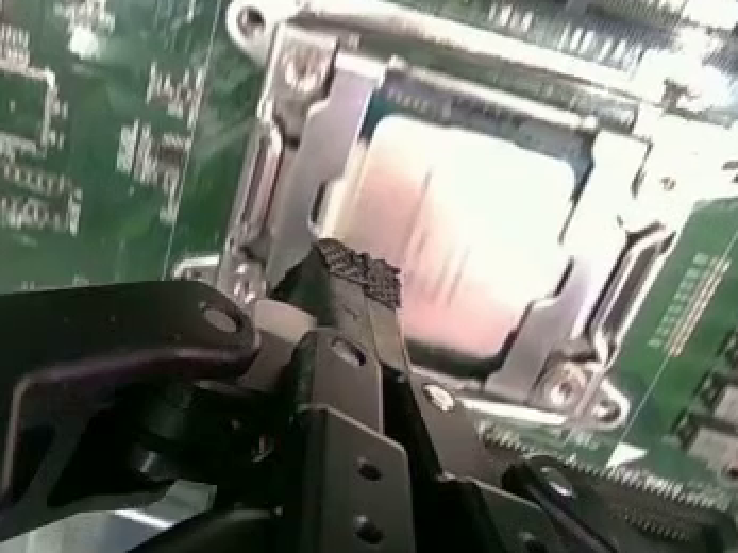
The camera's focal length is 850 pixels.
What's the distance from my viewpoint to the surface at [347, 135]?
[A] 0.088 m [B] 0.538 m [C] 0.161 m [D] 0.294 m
C
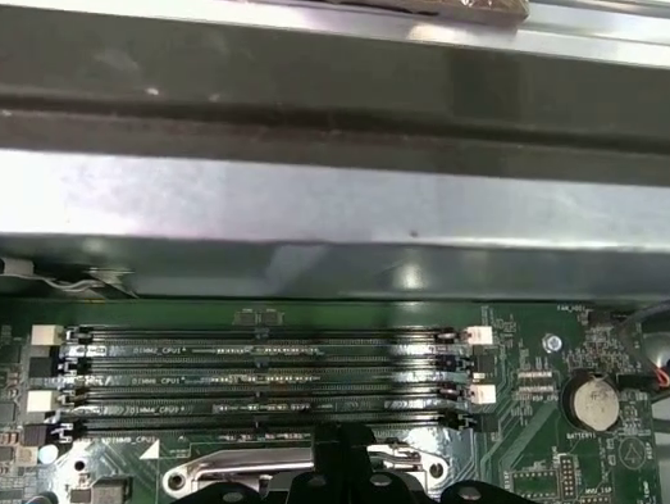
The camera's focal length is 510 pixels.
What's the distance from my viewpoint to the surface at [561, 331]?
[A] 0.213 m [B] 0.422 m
A
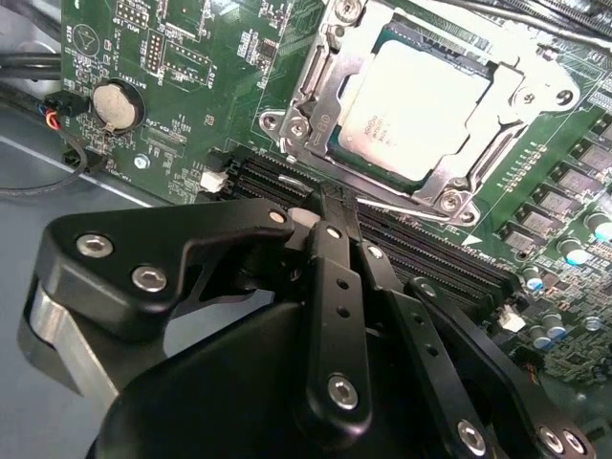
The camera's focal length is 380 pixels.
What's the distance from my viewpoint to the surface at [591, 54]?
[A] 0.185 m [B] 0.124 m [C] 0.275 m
B
